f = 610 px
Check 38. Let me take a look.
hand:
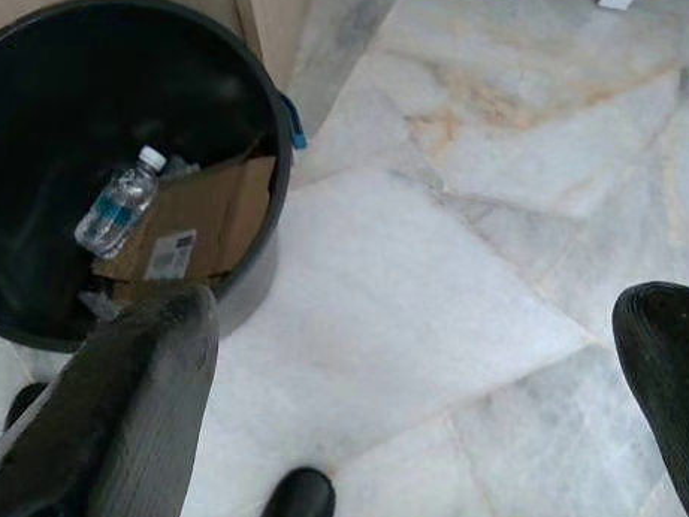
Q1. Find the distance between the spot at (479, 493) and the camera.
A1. 67.3 cm

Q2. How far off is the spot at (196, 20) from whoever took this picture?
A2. 48.3 cm

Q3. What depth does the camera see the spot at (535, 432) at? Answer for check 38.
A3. 68.7 cm

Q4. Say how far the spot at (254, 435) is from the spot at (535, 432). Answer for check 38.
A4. 31.4 cm

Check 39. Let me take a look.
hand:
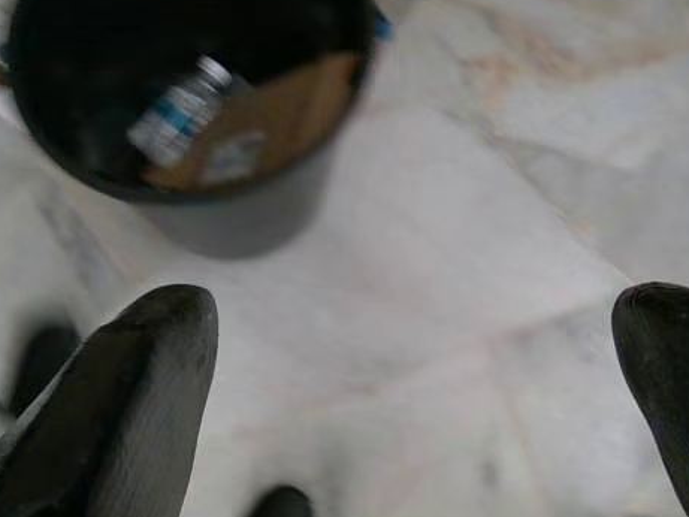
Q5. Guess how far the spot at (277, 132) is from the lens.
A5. 55.1 cm

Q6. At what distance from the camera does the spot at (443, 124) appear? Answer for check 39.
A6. 75.2 cm

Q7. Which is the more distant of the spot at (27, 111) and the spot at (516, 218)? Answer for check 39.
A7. the spot at (516, 218)

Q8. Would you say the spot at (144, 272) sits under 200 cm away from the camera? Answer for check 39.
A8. yes

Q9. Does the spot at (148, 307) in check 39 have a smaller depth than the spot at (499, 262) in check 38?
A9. yes

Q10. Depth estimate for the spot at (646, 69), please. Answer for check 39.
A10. 78.0 cm

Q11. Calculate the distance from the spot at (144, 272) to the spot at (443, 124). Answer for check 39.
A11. 40.2 cm

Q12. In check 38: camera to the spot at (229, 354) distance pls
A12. 69.7 cm

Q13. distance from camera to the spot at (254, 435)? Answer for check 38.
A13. 67.9 cm

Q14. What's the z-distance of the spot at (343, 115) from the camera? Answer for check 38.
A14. 75.9 cm

